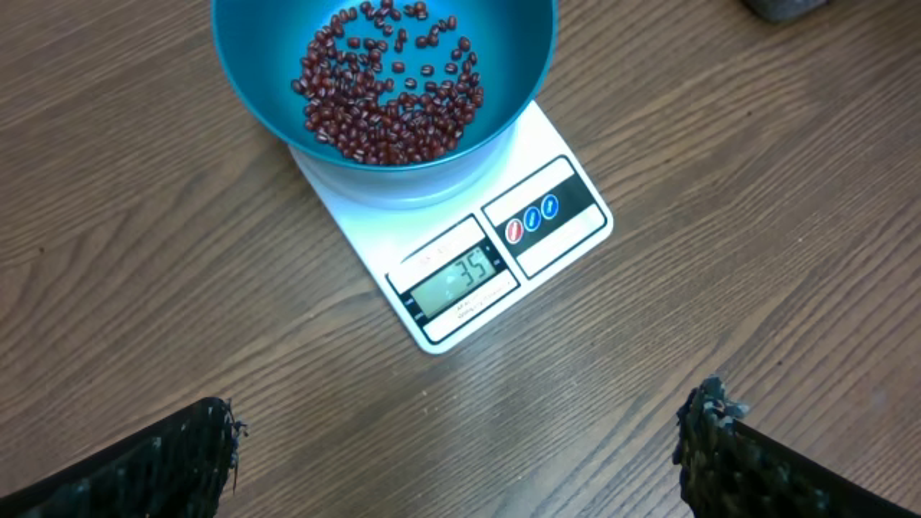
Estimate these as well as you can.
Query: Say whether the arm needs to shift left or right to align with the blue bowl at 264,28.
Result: left
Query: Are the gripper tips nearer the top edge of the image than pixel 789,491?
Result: yes
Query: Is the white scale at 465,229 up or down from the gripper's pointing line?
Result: down
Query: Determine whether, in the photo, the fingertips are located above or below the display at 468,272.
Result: below
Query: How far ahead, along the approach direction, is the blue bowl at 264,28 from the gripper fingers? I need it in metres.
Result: approx. 0.211 m
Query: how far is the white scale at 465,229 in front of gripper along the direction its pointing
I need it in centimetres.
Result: approx. 20.2 cm
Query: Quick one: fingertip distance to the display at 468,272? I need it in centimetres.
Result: approx. 20.0 cm
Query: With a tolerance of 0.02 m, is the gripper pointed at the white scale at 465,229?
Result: no
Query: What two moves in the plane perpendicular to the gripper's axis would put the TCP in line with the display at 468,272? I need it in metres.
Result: right 0.004 m; down 0.064 m
